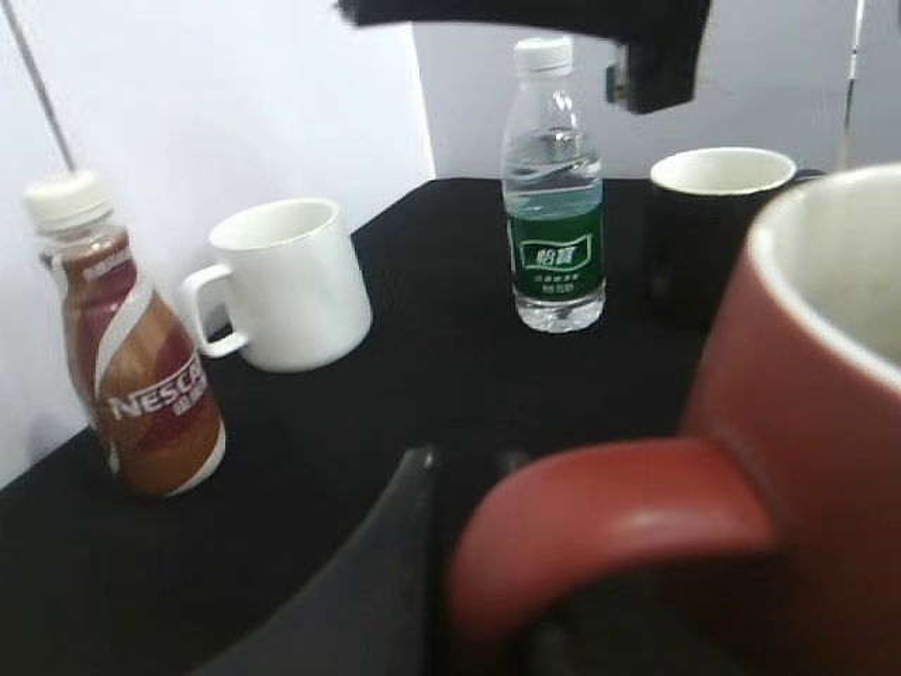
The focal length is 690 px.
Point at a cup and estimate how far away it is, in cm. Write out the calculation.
Position in the image: (286, 268)
Opposite edges: (188, 316), (358, 265)
Apparent size = sqrt((358 - 188)^2 + (316 - 265)^2) = 177 px
Real size: about 11.0 cm
Distance from the camera = focal length * real size / apparent size = 690 * 11.0 / 177 = 42.9 cm
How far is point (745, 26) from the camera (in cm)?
58.7
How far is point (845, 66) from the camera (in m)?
0.568
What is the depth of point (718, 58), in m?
0.608
